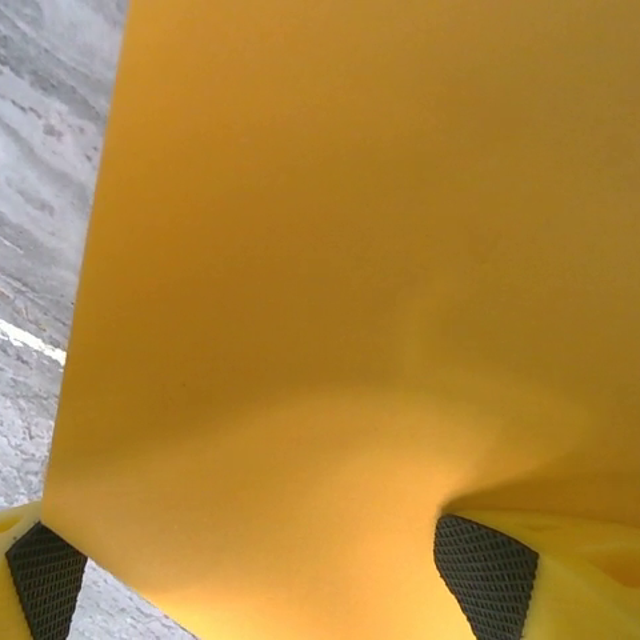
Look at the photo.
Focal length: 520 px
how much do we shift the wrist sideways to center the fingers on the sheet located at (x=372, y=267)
Right 1.3 centimetres

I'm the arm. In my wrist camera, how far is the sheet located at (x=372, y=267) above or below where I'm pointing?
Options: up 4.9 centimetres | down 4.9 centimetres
up 4.9 centimetres

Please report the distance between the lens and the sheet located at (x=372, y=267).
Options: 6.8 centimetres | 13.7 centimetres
6.8 centimetres

